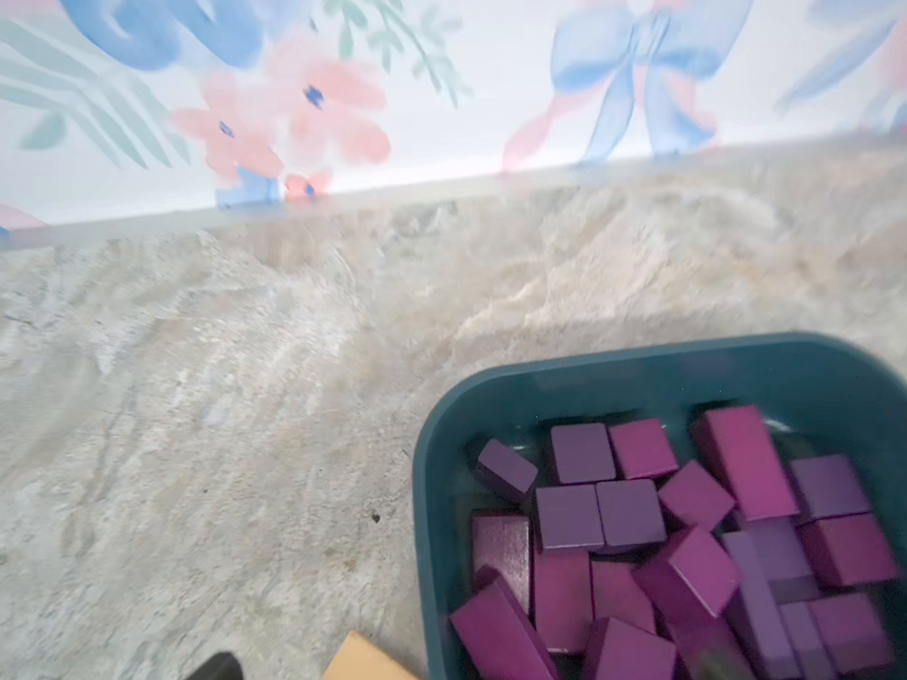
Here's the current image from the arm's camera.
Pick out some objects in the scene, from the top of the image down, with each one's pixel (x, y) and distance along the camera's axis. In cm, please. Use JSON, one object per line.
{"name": "purple block", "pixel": [736, 444], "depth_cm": 25.0}
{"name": "purple block", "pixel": [642, 449], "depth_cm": 24.5}
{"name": "purple block", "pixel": [582, 453], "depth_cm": 24.2}
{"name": "purple block", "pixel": [499, 468], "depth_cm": 23.8}
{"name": "purple block", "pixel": [829, 486], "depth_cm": 23.8}
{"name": "purple block", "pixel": [691, 496], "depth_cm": 23.5}
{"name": "purple block", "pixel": [569, 517], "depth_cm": 22.9}
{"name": "purple block", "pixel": [501, 543], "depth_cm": 23.2}
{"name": "purple block", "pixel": [851, 550], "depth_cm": 22.6}
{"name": "purple block", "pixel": [691, 580], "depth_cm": 20.8}
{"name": "purple block", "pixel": [615, 593], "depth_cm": 22.9}
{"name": "purple block", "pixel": [562, 604], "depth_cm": 22.7}
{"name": "purple block", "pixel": [849, 625], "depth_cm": 21.2}

